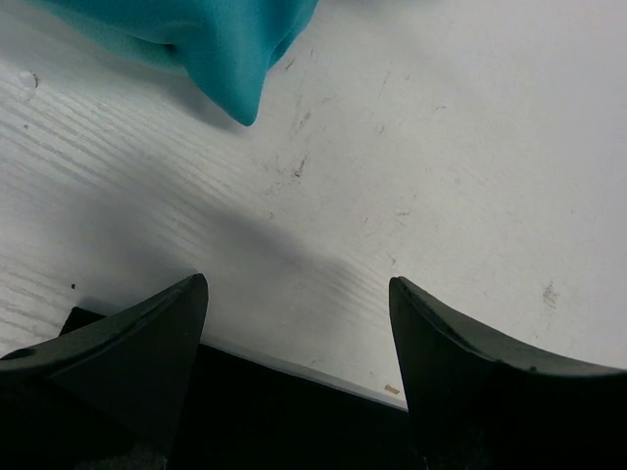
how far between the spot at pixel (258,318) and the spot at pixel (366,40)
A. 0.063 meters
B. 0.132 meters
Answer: B
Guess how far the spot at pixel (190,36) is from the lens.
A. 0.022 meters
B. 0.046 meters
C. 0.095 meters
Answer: C
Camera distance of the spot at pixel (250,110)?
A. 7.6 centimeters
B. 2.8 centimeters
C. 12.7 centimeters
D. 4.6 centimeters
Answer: C
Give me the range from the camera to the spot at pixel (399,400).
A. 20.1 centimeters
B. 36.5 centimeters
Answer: A
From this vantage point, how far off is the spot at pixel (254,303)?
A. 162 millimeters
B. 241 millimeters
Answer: A
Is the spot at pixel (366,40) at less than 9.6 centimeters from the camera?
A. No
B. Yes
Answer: A
